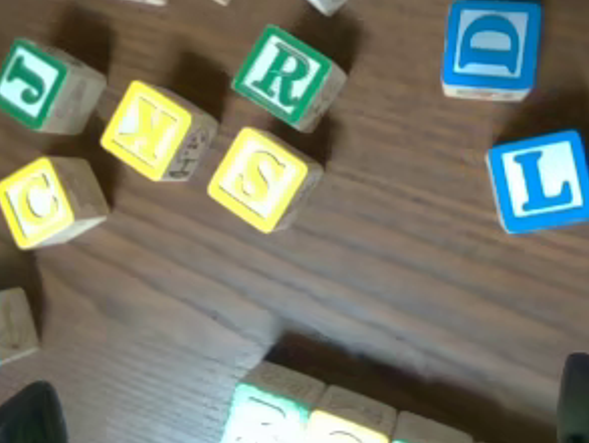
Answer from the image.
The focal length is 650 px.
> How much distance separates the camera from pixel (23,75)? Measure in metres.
about 0.267 metres
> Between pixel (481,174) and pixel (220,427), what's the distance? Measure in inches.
about 6.1 inches
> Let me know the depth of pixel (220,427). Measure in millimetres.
about 287 millimetres
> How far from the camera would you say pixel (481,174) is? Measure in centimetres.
about 25.3 centimetres
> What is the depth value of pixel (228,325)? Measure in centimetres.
about 28.3 centimetres
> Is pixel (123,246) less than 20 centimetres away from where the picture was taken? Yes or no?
no
